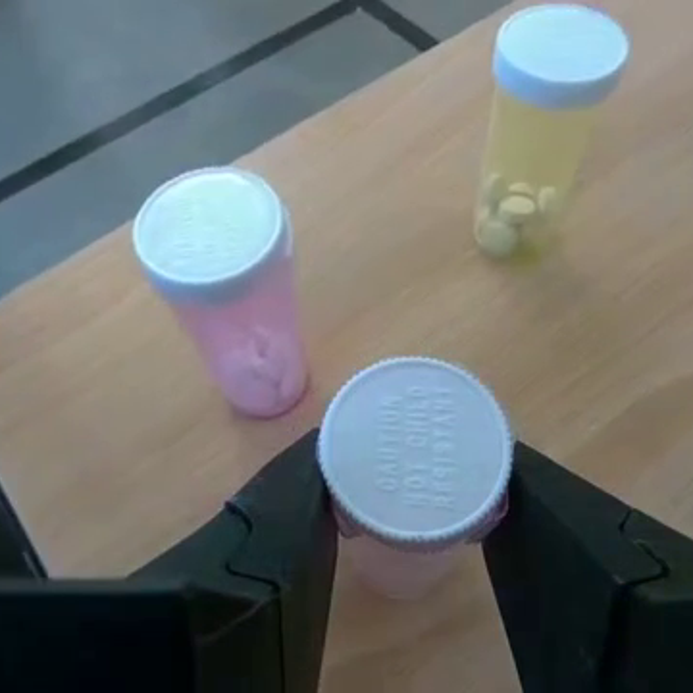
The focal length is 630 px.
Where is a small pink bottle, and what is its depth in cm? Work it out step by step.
Location: (212, 224)
Edges: (183, 325), (291, 254)
Size in pixels = sqrt((291 - 183)^2 + (325 - 254)^2) = 129 px
Real size: about 2.3 cm
Depth = focal length * real size / size in pixels = 630 * 2.3 / 129 = 11.2 cm
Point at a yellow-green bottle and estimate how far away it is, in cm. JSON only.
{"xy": [563, 47], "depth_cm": 12.4}
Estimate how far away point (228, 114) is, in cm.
163.0
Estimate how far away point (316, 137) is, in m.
0.199
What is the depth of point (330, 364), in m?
0.156
